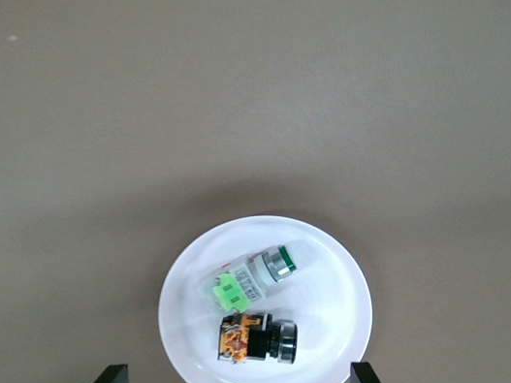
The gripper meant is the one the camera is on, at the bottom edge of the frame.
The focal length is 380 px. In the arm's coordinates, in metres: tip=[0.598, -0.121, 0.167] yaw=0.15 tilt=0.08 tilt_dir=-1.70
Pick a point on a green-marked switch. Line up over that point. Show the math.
Green-marked switch: pixel (254, 275)
Spot straight below the gripper: (252, 273)
Gap right in the picture ≈ 0.001 m
Gap up in the picture ≈ -0.002 m
Picture right, in the arm's axes = (cos(yaw), sin(yaw)) = (cos(0.15), sin(0.15)) = (0.989, 0.149)
Picture up, in the arm's axes = (-sin(yaw), cos(yaw)) = (-0.149, 0.989)
Move = gap right · picture right + gap up · picture up = 0.001 · (0.989, 0.149) + (-0.002) · (-0.149, 0.989) = (0.001, -0.002) m
New position = tip + move = (0.598, -0.121) + (0.001, -0.002) = (0.599, -0.123) m
Distance to move = √(0.001² + (-0.002)²) = 0.002 m
Lined up to begin with (within 0.02 m)? 0.002 < 0.02, so yes
